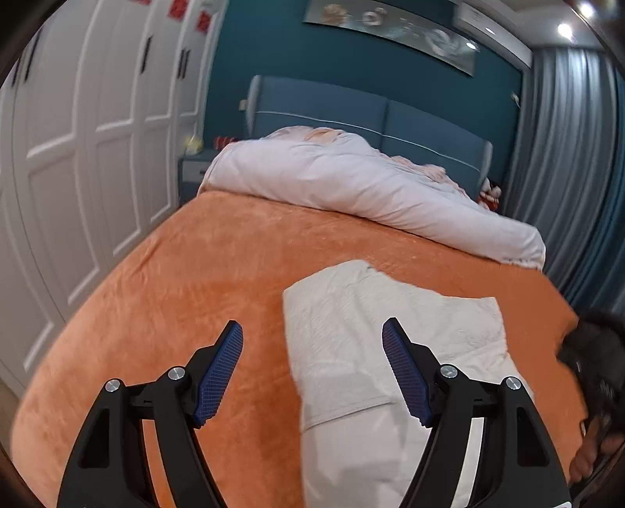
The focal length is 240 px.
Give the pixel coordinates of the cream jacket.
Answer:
(345, 332)

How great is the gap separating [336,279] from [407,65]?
1843mm

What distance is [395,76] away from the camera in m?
1.293

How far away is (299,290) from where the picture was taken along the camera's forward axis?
0.383m

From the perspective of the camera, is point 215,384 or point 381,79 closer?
point 215,384

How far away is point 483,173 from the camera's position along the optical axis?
4.917 ft

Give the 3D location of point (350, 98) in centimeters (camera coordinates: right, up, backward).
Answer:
(24.9, 111.8, -136.5)

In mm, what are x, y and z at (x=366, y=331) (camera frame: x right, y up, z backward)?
(63, -83, -275)

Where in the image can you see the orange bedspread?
(195, 281)

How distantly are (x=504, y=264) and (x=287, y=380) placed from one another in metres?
1.043

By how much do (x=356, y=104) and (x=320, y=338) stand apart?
1.629m

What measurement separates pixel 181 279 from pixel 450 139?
1.883 metres

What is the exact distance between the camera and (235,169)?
0.818 meters

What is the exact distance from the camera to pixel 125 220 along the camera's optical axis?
1.007 meters

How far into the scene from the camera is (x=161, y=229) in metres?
0.566

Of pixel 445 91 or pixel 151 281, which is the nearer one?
pixel 151 281

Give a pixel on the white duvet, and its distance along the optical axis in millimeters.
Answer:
[352, 184], 804 millimeters

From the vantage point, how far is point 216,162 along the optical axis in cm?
83.9

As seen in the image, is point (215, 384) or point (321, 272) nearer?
point (215, 384)

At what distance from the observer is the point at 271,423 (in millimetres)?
253
